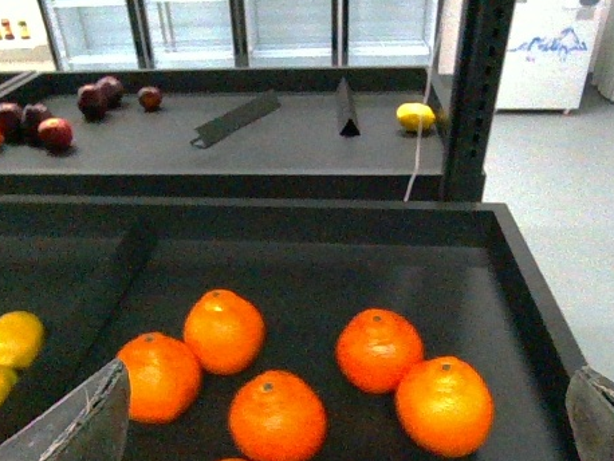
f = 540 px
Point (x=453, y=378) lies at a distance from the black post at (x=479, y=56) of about 46.2 cm.
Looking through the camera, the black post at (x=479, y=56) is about 75.1 cm away.
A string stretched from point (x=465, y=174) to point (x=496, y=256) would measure 13.7 cm.
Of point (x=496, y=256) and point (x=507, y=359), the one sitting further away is point (x=496, y=256).
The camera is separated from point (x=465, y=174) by 84.3 cm.
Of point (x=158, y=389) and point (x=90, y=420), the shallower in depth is point (x=90, y=420).
